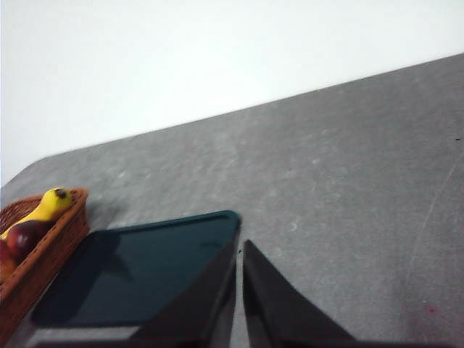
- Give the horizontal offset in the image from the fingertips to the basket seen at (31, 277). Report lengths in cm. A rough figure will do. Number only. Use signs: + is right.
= -28
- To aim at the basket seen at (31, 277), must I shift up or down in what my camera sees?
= down
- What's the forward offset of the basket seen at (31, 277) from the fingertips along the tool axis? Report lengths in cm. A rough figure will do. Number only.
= 26
